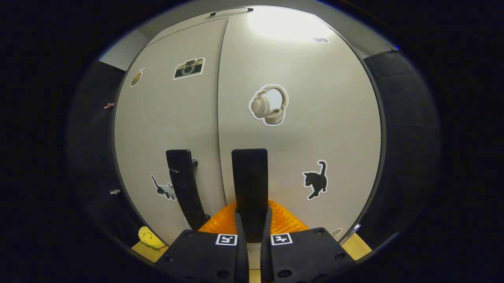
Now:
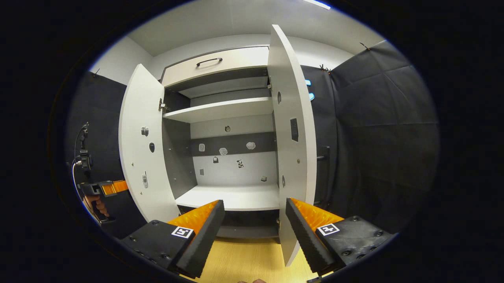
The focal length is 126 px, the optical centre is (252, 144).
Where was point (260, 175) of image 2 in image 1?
hidden
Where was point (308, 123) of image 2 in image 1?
moved
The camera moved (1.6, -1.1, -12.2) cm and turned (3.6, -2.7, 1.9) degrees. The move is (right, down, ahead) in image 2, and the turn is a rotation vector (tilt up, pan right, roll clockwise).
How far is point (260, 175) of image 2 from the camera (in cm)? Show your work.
Match in image 1: hidden, so can't triangulate
Depth by eye ~ 66.7 cm
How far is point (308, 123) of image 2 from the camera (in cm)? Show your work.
Match in image 1: it moved, so can't triangulate
Depth by eye ~ 13.6 cm
